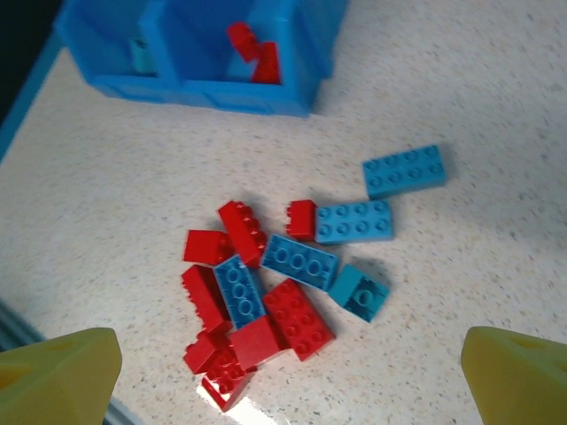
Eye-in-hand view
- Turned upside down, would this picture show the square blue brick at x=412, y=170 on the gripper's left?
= yes
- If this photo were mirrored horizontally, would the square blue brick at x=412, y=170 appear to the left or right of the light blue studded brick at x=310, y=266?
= left
